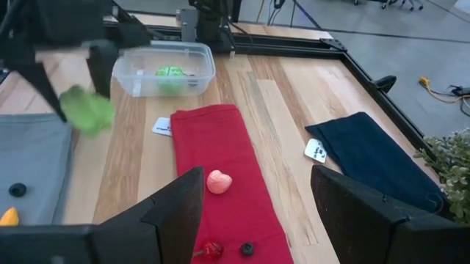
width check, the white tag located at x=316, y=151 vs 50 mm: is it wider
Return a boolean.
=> false
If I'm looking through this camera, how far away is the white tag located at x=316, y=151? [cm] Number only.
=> 40.1
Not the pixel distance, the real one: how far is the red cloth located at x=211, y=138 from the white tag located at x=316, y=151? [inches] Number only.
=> 7.0
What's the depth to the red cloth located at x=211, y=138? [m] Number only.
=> 0.371
